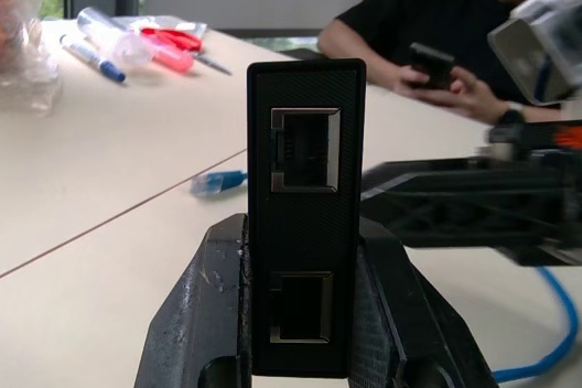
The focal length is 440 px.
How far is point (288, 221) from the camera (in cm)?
7.9
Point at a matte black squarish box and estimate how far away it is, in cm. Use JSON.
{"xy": [305, 216], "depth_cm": 7.8}
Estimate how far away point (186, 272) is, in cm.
7.4
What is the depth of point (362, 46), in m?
0.920
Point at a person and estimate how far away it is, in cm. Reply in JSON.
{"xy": [471, 11], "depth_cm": 88.3}
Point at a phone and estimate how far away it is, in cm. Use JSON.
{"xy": [430, 65], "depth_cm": 74.3}
